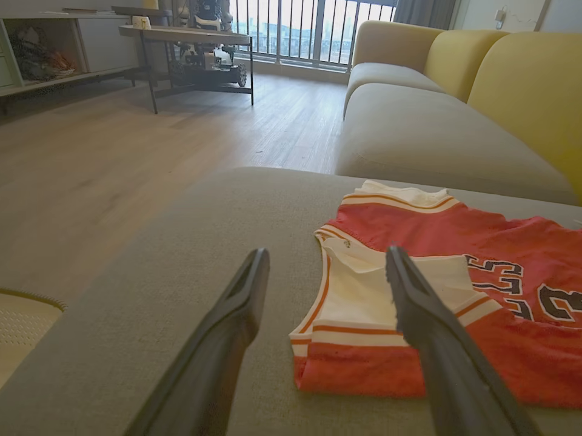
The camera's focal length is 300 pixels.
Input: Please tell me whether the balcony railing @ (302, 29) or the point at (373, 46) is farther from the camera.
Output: the balcony railing @ (302, 29)
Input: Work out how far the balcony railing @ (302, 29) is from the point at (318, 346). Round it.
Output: about 4.18 meters
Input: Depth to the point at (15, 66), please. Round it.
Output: about 1.66 meters
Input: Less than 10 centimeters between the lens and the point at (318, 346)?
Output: no
